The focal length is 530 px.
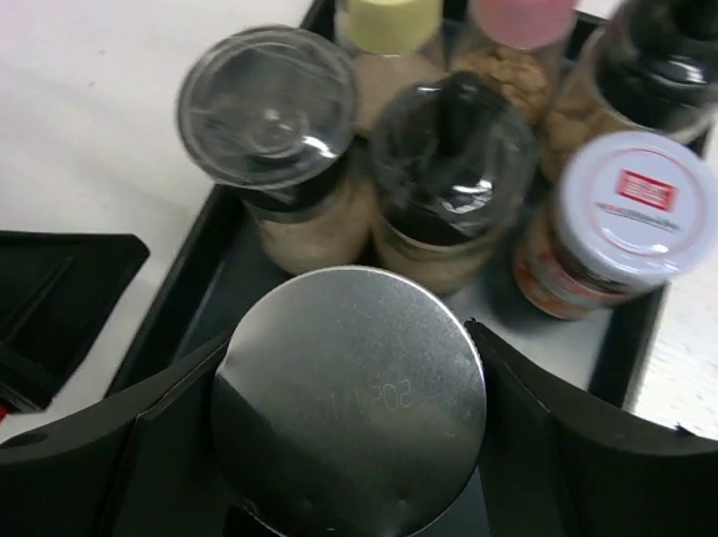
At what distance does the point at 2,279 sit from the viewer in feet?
0.617

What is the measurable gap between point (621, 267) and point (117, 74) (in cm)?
31.9

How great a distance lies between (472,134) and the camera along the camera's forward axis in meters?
0.173

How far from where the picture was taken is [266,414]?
0.346ft

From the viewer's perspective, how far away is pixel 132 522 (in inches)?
3.09

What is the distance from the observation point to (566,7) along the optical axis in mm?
222

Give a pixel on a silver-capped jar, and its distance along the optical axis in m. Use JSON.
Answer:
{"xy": [348, 372], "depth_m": 0.105}

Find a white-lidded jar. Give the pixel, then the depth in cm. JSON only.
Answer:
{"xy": [628, 204], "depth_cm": 19.8}

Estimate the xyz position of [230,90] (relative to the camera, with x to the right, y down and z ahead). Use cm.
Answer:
(-4.3, -6.0, 17.9)

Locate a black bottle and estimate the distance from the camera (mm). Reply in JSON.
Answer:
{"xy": [675, 43], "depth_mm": 192}

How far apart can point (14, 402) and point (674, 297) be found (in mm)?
307

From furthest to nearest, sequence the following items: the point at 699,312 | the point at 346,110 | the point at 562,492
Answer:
the point at 699,312 > the point at 346,110 > the point at 562,492

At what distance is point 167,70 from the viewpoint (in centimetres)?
34.1

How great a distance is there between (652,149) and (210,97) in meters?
0.168

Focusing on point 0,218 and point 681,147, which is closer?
point 681,147

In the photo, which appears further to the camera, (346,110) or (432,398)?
(346,110)

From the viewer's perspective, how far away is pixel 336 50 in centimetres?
18.3

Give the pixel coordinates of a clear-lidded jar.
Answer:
(268, 109)

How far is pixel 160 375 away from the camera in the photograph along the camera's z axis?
4.27 inches

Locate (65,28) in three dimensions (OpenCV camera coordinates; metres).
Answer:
(-0.196, -0.160, 0.354)

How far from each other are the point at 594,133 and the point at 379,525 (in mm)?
209
